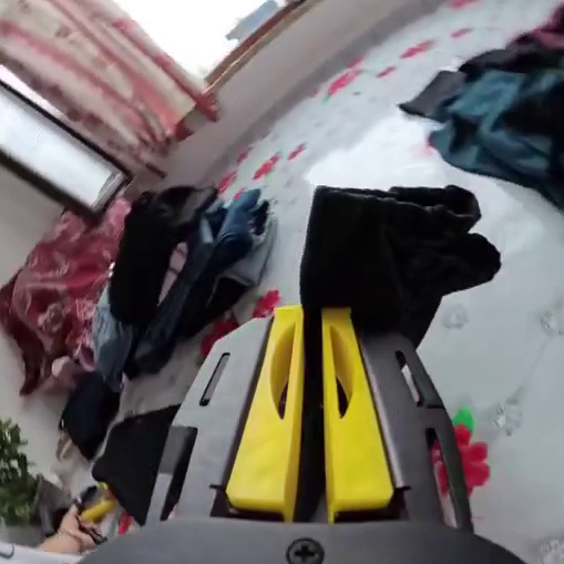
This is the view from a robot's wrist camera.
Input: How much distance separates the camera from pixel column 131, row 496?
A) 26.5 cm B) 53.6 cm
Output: B
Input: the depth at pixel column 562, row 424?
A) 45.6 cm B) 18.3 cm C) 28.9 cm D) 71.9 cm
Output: B
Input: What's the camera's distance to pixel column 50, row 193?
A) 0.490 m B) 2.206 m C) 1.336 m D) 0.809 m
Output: C
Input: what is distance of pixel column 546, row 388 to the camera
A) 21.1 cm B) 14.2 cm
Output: A
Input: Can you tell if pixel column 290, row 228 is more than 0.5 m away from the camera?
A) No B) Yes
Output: B
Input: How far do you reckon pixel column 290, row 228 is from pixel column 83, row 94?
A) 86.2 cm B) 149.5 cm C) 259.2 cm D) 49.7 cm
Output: B
